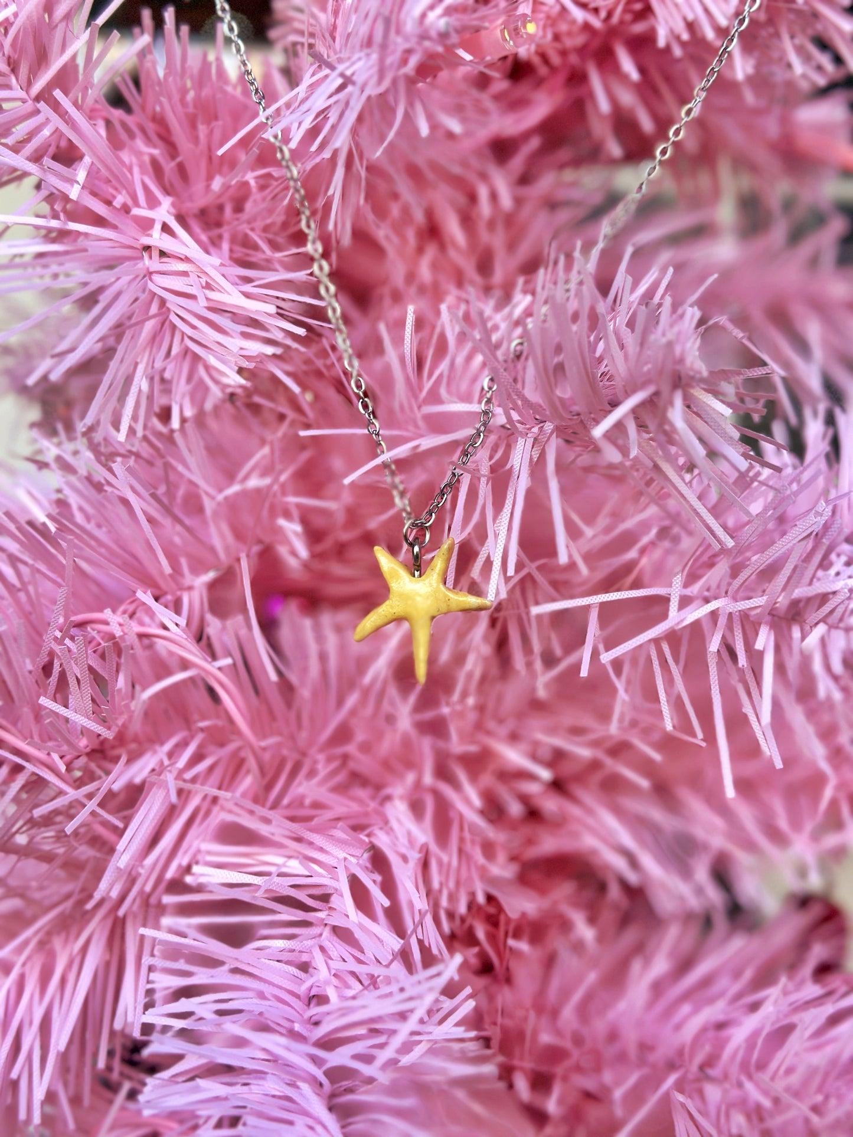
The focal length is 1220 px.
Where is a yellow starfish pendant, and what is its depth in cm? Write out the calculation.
Pixel: (418, 602)
Edges: (362, 639), (453, 543)
Apparent size = sqrt((453 - 362)**2 + (639 - 543)**2) = 132 px
Actual size ~ 1.9 cm
Distance = focal length * actual size / apparent size = 1220 * 1.9 / 132 = 17.6 cm
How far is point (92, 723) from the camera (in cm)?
15.9
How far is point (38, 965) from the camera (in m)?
0.17
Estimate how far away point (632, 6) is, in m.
0.18
